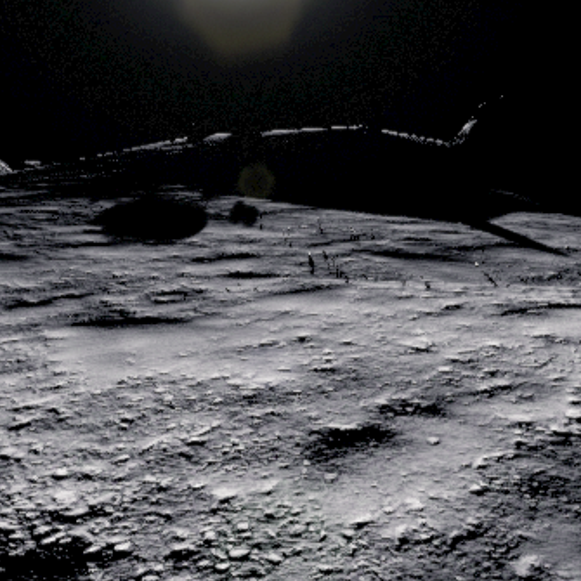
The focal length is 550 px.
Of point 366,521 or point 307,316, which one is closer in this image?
point 366,521

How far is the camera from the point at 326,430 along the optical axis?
249 centimetres

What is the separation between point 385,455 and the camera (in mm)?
2265

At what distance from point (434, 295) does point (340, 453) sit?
2.82 m

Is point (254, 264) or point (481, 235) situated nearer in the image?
point (254, 264)

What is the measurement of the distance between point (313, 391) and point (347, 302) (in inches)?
77.1

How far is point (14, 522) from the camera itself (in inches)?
76.9

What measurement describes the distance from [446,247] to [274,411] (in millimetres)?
5836

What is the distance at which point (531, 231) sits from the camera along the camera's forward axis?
31.7 ft

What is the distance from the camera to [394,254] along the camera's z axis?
7478 millimetres

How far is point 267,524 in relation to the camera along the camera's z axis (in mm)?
1876

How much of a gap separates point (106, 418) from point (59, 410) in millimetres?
327

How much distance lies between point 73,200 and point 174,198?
7.80 ft

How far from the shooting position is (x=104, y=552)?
5.84 ft

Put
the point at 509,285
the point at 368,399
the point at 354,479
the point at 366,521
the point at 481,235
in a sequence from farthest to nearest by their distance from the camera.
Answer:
the point at 481,235
the point at 509,285
the point at 368,399
the point at 354,479
the point at 366,521

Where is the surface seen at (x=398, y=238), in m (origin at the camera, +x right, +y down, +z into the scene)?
(1.63, -0.81, 8.53)

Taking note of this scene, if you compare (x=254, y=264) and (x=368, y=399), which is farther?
(x=254, y=264)

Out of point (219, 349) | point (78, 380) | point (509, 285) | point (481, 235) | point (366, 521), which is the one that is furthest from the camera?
point (481, 235)

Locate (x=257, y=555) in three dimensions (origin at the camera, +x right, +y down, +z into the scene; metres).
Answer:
(-0.10, 0.80, 1.73)

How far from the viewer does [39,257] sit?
24.4 feet

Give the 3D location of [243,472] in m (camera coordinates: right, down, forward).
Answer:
(-0.19, 0.71, 2.20)

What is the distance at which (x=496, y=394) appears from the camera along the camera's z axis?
2.76m

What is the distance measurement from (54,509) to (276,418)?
102 centimetres
